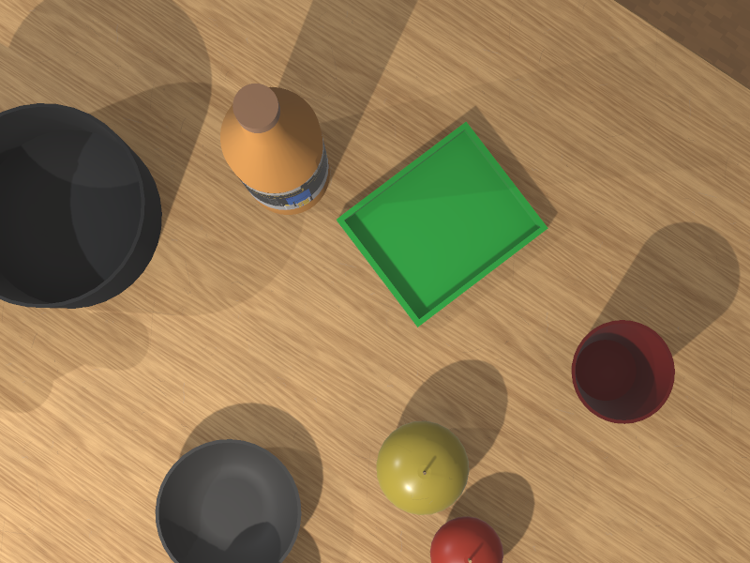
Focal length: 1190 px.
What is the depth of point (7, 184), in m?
1.079
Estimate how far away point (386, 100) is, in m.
1.088
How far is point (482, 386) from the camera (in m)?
1.073
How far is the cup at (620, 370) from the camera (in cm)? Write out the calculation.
Physical size ≈ 8.7 cm
Endpoints: (586, 335), (659, 409)
Apparent size = sqrt((659 - 586)^2 + (409 - 335)^2) = 104 px
Depth = focal length * physical size / apparent size = 1190 * 8.7 / 104 = 99.5 cm
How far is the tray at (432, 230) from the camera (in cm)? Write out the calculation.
Physical size ≈ 14.5 cm
Endpoints: (377, 273), (506, 174)
Apparent size = sqrt((506 - 377)^2 + (273 - 174)^2) = 163 px
Depth = focal length * physical size / apparent size = 1190 * 14.5 / 163 = 105.9 cm
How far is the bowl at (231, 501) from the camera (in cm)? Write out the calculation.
Physical size ≈ 12.5 cm
Endpoints: (157, 501), (300, 501)
Apparent size = 300 - 157 = 143 px
Depth = focal length * physical size / apparent size = 1190 * 12.5 / 143 = 104.0 cm
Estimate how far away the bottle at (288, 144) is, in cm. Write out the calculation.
Physical size ≈ 7.3 cm
Endpoints: (226, 161), (322, 136)
Apparent size = sqrt((322 - 226)^2 + (161 - 136)^2) = 99 px
Depth = focal length * physical size / apparent size = 1190 * 7.3 / 99 = 87.7 cm
